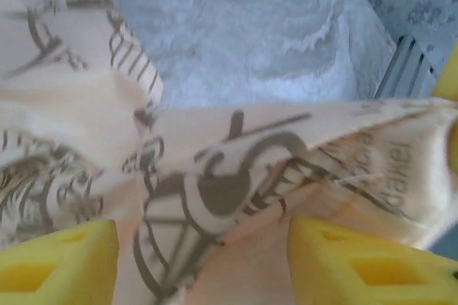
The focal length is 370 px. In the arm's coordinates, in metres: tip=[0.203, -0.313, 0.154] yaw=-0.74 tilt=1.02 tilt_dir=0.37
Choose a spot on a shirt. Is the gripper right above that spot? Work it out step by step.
Shirt: pixel (13, 62)
Going straight down, the gripper lands at: (201, 238)
Offset right in the picture ≈ -0.039 m
Offset up in the picture ≈ 0.097 m
Picture right, in the arm's axes = (cos(yaw), sin(yaw)) = (cos(-0.74), sin(-0.74)) = (0.738, -0.674)
Picture up, in the arm's axes = (-sin(yaw), cos(yaw)) = (0.674, 0.738)
Move = offset right * picture right + offset up * picture up = -0.039 * (0.738, -0.674) + 0.097 * (0.674, 0.738) = (0.037, 0.098) m
Target = tip + move = (0.203, -0.313) + (0.037, 0.098) = (0.240, -0.215) m
Distance to move = sqrt(0.037^2 + 0.098^2) = 0.105 m
Lined up (within 0.02 m)? 0.105 >= 0.02, so no
